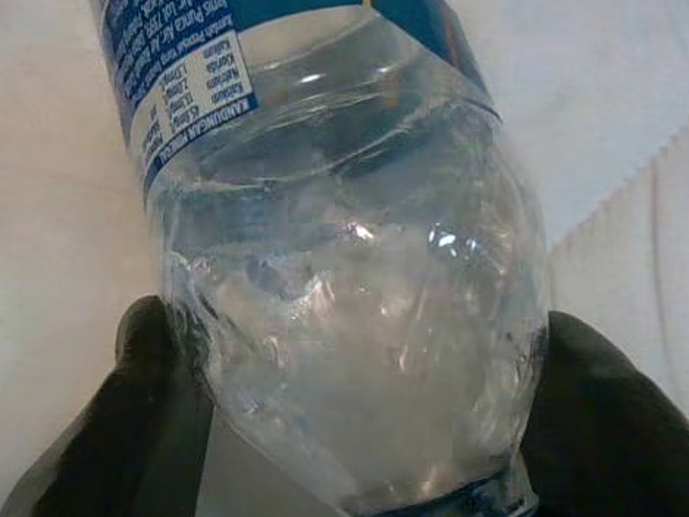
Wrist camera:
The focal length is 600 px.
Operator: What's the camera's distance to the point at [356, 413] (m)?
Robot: 0.075 m
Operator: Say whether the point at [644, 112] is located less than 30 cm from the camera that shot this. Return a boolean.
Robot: true
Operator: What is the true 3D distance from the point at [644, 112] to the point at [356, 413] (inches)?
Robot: 3.7 in
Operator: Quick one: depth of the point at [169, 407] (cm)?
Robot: 7.3 cm
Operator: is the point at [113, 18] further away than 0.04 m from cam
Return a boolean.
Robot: true
